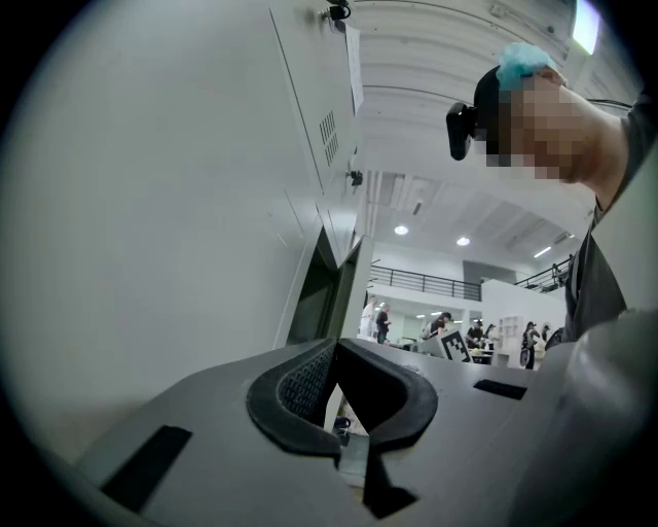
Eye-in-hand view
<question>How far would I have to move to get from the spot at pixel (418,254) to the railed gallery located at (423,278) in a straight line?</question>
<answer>1015 mm</answer>
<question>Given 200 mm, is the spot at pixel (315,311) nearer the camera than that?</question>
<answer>Nope</answer>
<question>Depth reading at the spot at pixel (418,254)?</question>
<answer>6140 mm</answer>
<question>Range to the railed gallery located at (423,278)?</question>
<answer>5927 mm</answer>
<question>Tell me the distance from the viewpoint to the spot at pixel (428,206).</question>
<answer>4167 mm</answer>
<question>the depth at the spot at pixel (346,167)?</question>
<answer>312 mm</answer>
